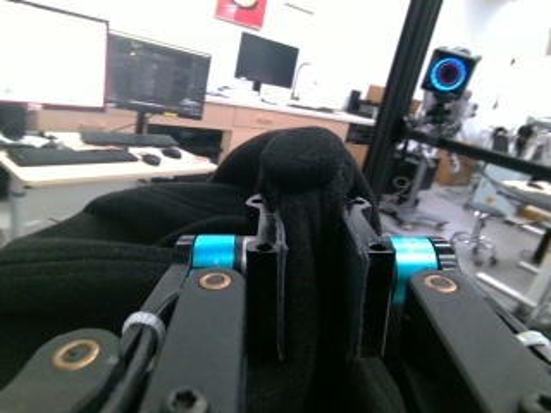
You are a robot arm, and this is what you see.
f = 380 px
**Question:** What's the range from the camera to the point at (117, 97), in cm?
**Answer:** 164 centimetres.

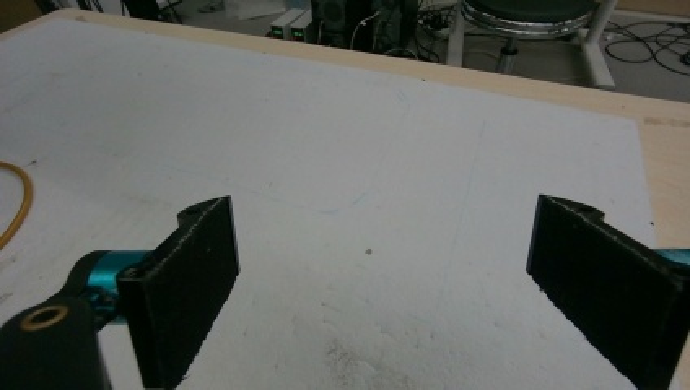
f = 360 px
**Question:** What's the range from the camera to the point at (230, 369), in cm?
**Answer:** 19 centimetres.

